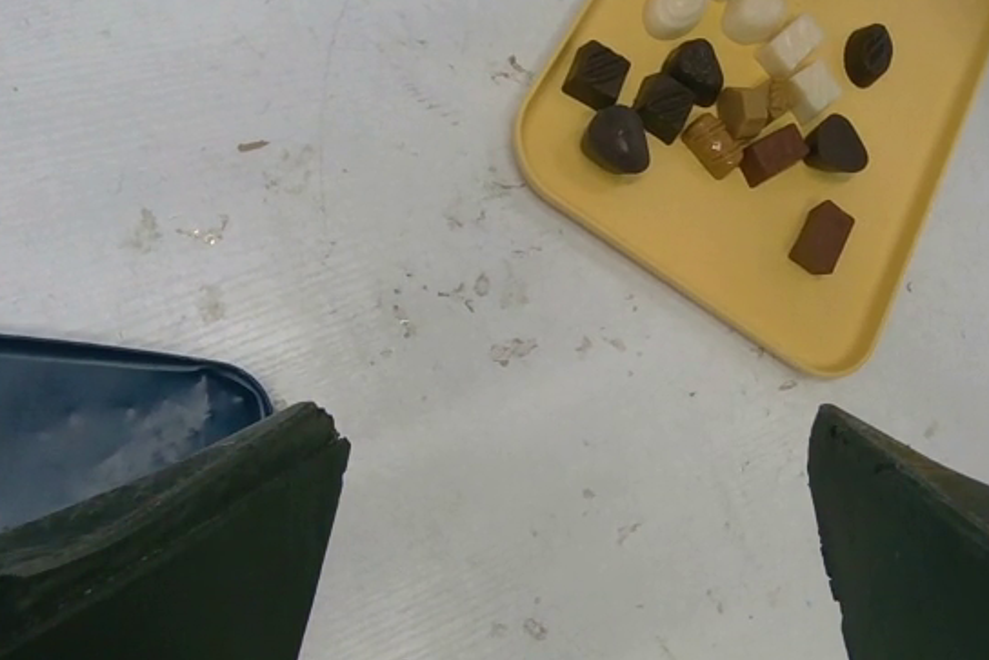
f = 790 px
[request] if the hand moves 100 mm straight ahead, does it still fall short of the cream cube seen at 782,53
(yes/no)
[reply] Yes.
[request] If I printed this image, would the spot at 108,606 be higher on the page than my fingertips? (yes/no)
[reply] No.
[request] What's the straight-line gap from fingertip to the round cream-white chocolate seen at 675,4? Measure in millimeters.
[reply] It measures 308 mm.
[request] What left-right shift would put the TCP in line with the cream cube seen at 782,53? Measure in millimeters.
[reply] Maybe 102 mm right.
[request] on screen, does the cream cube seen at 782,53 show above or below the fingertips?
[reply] In the 2D image, the cream cube seen at 782,53 is above the fingertips.
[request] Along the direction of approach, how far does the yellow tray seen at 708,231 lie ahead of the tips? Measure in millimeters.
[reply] 211 mm along the approach axis.
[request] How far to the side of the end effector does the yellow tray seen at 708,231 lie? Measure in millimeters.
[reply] About 61 mm right.
